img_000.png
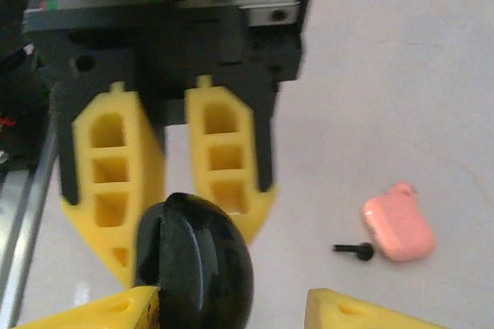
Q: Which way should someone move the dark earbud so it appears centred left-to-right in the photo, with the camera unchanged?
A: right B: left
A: B
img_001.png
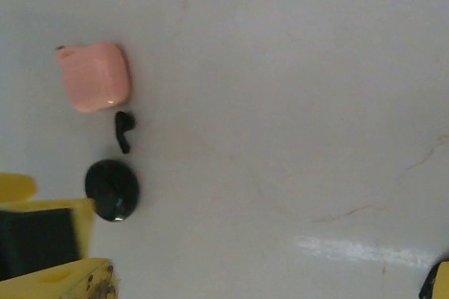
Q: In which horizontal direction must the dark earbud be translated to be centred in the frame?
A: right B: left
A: A
